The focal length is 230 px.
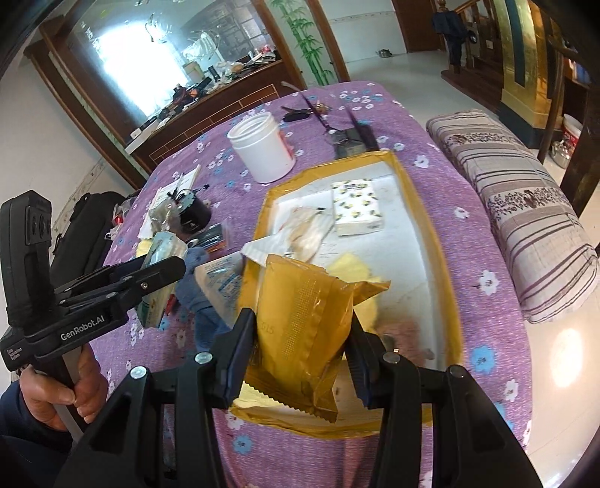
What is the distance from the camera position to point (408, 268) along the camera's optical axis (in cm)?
21.3

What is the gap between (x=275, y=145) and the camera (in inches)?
13.54

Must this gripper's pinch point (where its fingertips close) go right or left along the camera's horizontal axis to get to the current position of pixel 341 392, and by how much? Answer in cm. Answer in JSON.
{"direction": "right", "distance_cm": 3.8}

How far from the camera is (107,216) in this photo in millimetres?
1173

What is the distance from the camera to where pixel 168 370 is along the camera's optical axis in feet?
0.231

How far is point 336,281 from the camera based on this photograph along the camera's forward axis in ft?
0.306

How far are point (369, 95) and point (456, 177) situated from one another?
14.41 inches

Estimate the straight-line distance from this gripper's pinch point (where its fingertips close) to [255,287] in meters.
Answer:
0.134

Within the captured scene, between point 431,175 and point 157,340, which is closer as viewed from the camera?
point 431,175

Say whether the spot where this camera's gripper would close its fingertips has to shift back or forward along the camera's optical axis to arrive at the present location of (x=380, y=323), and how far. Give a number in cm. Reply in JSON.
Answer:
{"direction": "forward", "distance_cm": 6.2}

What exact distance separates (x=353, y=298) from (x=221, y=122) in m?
1.365

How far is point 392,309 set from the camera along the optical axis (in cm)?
19.9

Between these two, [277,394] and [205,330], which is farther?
[205,330]

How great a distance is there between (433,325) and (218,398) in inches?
7.14

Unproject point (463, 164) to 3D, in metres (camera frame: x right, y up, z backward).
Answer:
(0.423, 0.229, -0.442)

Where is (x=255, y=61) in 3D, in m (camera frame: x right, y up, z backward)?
(-0.220, 1.025, -0.897)

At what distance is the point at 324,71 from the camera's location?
103.9 centimetres

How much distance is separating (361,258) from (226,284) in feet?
0.506

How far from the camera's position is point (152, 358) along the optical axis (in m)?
0.282

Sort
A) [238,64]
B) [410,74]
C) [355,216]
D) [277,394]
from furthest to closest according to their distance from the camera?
[410,74], [238,64], [355,216], [277,394]

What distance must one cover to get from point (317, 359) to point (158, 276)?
11.9 centimetres

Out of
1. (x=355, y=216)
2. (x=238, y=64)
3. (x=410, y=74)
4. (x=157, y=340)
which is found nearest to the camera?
(x=355, y=216)

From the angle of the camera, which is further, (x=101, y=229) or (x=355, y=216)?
(x=101, y=229)

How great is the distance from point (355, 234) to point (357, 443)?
8.65 inches

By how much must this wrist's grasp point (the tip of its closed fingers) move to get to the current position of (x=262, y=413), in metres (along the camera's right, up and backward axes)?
(-0.031, -0.102, -0.035)

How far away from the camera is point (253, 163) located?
1.179 ft

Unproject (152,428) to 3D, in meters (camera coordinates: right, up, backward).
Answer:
(-0.046, -0.055, -0.047)
